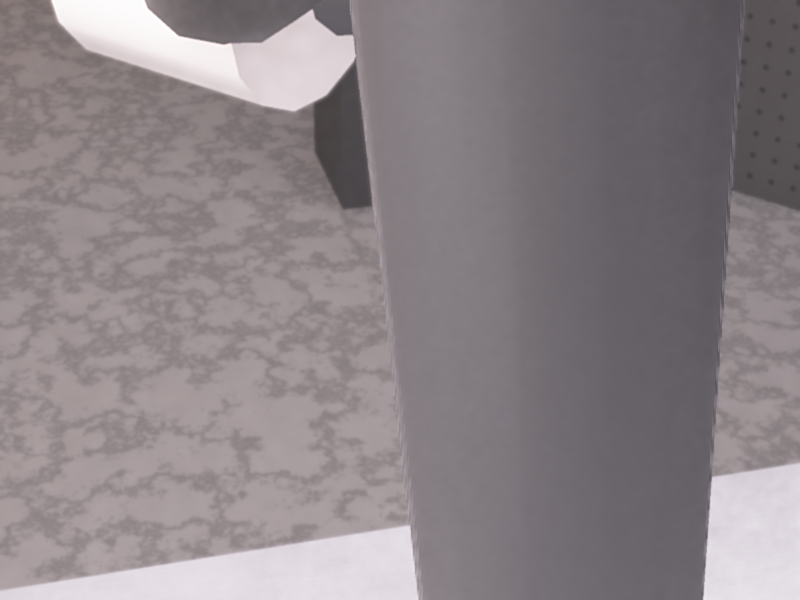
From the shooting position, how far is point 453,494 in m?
0.234

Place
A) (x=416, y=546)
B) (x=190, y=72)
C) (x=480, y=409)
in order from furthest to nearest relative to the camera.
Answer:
(x=190, y=72) → (x=416, y=546) → (x=480, y=409)

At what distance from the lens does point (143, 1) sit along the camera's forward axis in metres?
0.434

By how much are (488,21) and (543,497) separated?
0.083 m

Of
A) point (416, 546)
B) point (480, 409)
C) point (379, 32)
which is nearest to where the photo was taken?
point (379, 32)

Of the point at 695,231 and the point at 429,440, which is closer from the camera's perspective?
the point at 695,231

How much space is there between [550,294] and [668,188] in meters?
0.022

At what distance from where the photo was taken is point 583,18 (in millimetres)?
175

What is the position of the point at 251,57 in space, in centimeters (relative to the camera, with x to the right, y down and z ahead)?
(-4.4, -7.2, 42.9)

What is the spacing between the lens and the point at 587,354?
208 mm

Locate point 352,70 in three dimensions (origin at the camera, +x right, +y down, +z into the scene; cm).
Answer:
(-8.8, -42.3, 265.3)

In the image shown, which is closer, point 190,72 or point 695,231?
point 695,231

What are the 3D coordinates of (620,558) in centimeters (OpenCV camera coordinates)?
(3.6, 4.3, 23.7)

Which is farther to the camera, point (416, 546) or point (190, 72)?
point (190, 72)

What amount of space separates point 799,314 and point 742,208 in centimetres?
40.0

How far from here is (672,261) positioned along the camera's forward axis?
0.203m

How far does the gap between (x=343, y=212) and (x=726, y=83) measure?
260.1cm

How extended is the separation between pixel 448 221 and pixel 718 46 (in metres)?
0.043

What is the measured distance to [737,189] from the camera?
2877 mm

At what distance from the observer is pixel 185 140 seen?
306.8 cm

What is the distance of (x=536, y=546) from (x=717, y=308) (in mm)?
49

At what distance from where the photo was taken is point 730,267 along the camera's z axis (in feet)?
8.578

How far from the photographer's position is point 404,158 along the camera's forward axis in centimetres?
19.9
